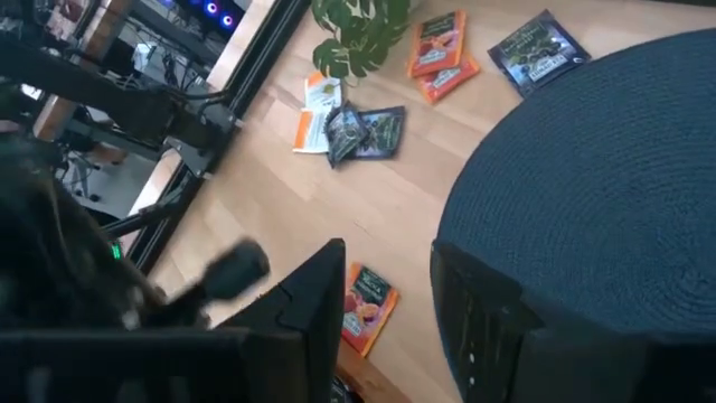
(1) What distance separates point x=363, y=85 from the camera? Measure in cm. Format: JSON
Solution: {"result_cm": 48.0}
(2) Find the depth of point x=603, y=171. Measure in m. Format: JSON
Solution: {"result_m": 0.292}
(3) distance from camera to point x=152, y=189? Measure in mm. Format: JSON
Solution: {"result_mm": 734}
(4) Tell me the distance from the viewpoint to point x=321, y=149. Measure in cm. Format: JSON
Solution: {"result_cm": 48.7}
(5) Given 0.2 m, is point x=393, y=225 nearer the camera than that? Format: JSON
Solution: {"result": false}
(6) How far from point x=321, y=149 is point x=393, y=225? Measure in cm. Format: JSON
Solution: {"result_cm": 15.9}
